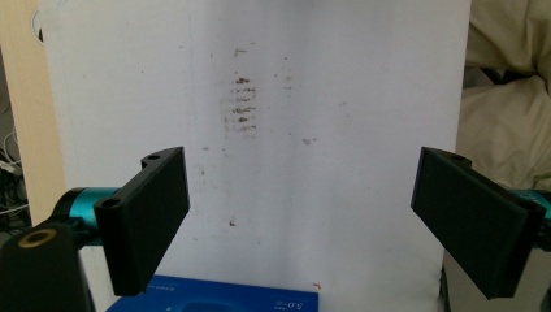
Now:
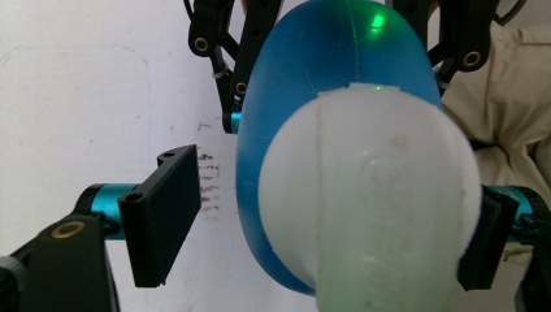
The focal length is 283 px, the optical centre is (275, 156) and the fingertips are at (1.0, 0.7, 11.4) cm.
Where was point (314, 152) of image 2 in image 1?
out of view
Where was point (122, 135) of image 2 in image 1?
[168, 65]
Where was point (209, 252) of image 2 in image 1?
[248, 167]
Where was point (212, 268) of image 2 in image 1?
[251, 181]
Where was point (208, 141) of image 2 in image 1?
[244, 65]
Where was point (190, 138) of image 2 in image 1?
[228, 64]
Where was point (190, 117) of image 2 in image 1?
[227, 44]
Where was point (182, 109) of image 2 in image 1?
[220, 37]
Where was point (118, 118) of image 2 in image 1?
[164, 49]
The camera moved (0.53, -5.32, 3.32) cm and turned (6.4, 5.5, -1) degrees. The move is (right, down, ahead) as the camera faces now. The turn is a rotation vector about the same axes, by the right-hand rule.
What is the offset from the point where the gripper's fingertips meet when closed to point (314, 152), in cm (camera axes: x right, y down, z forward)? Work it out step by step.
Match in image 1: out of view, so can't triangulate
Depth by eye: about 5.3 cm
Right of the camera = (x - centre x) * depth / focal length = (314 - 275) * 5.3 / 283 = 0.7 cm
Down from the camera = (y - centre y) * depth / focal length = (152 - 156) * 5.3 / 283 = -0.1 cm
Offset = (right, down, depth) - fingertips = (0.7, -0.1, 5.3) - (1.0, 0.7, 11.4) = (-0.3, -0.8, -6.1) cm
Between the fingers? no
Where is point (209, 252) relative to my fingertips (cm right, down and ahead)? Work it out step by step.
Match in image 1: (248, 167)
Lens distortion: small
Without the rotation = (248, 167) rotated by (-6.4, -5.5, 1) degrees = (219, 199)
Shift in y = 199 - 252 = -53 px
Pixels from centre = 199 - 156 = 43 px
Depth = (focal length * move down - pixels from centre * move ahead) / shift = (283 * (-5.32) - 43 * 3.32) / (-53) = (-1505.56 - 142.76) / (-53) = -1648.32 / (-53) = 31.1 cm
Right of the camera: about -7.3 cm
Down from the camera: about 10.7 cm
Offset = (right, down, depth) - fingertips = (-7.3, 10.7, 31.1) - (1.0, 0.7, 11.4) = (-8.3, 10.0, 19.7) cm
Between the fingers? no
